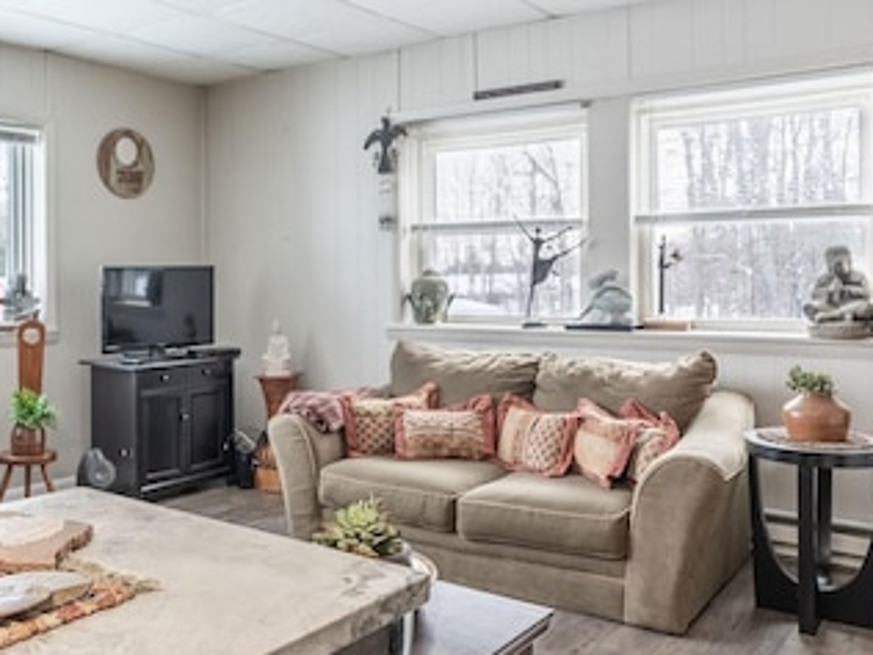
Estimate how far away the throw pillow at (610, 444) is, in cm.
352.1
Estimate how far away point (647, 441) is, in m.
3.457
